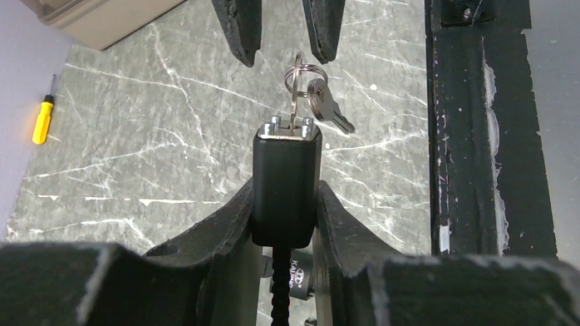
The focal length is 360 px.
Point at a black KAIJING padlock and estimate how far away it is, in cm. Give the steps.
Pixel: (286, 148)
Edges: (284, 247), (288, 121)
Size in the image = sqrt((288 - 284)^2 + (247 - 121)^2) = 126 px
Actual size: about 3.5 cm
Depth = focal length * actual size / size in the image = 360 * 3.5 / 126 = 10.0 cm
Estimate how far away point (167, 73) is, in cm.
63.8
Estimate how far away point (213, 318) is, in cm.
6.6
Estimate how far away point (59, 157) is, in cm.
64.4
